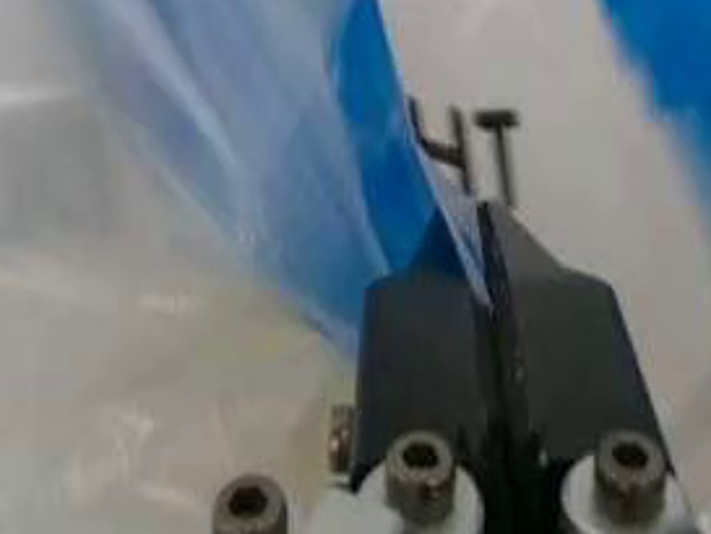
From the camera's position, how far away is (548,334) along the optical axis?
0.367 feet

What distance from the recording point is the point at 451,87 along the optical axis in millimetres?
329

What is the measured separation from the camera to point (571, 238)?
1.294 feet

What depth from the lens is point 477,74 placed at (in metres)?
0.33

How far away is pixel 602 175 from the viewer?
38.7 cm

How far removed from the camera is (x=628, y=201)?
1.321 feet
